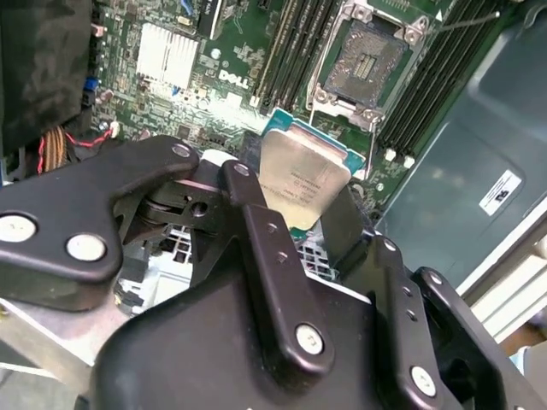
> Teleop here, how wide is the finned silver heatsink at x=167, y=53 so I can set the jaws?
4.4 centimetres.
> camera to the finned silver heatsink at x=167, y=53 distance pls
27.7 centimetres.
